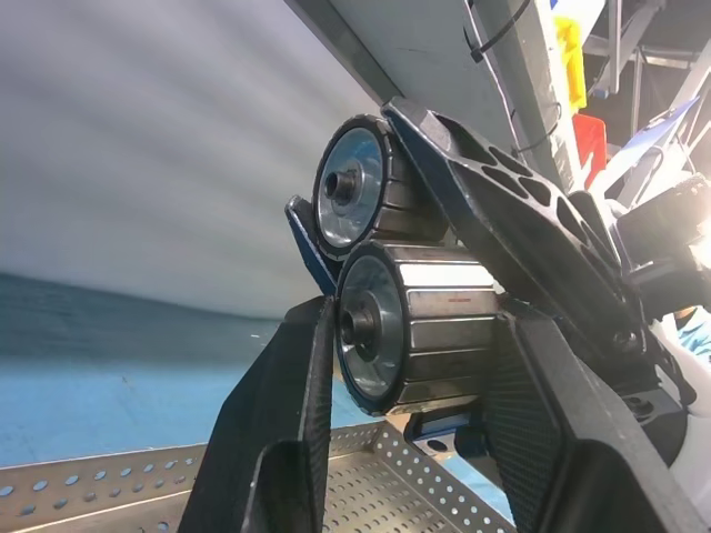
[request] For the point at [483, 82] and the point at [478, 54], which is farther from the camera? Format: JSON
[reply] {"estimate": "point at [483, 82]"}
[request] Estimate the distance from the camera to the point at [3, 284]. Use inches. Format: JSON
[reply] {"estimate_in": 16.1}
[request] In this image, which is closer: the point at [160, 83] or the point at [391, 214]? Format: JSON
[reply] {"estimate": "point at [391, 214]"}
